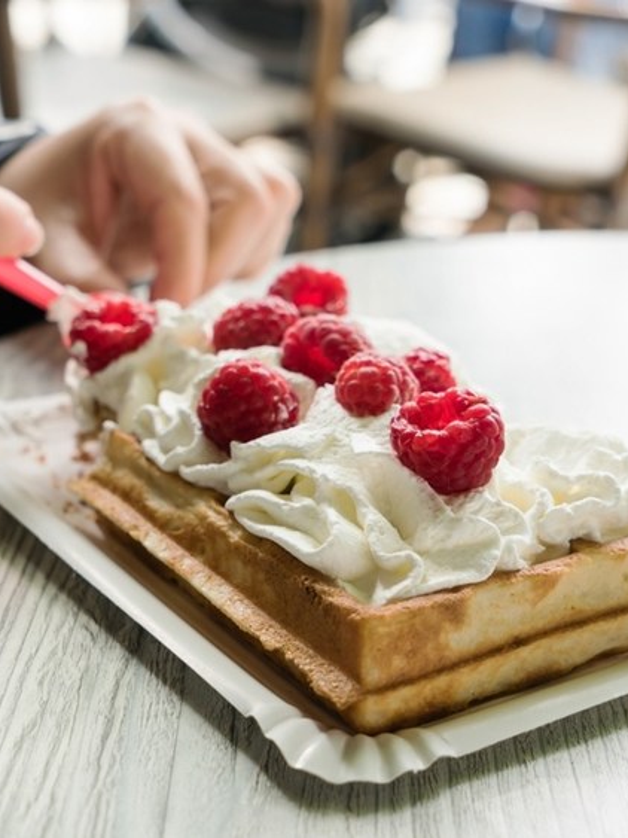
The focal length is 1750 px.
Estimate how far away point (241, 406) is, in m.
0.402
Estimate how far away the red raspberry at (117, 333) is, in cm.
45.4
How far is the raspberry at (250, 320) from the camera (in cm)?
44.2
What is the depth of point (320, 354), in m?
0.425
